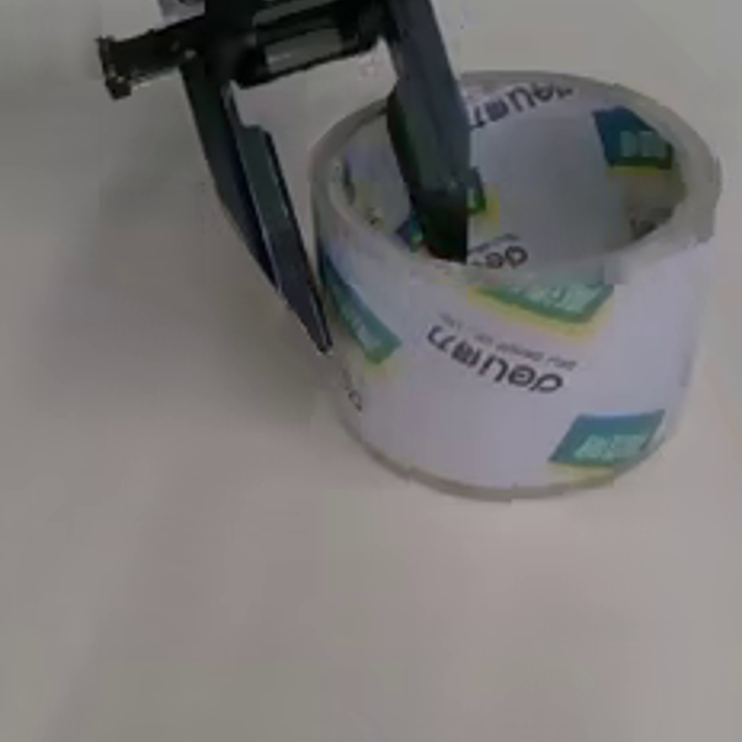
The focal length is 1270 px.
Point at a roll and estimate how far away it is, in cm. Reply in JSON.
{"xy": [516, 327], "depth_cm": 24.6}
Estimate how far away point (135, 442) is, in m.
0.305
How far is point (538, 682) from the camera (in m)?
0.245
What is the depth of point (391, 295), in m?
0.254
